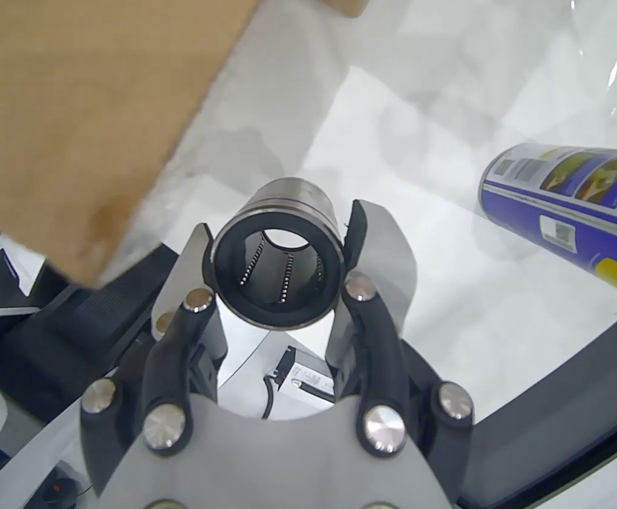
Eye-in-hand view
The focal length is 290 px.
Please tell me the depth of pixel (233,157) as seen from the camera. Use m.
0.227

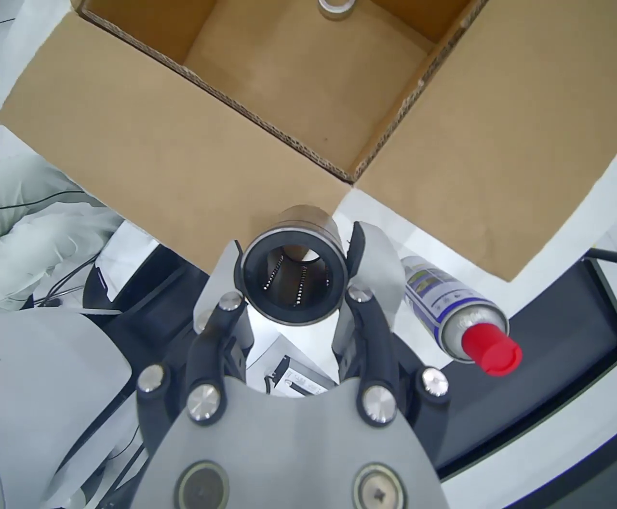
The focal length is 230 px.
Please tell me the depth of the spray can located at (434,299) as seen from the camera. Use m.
0.241

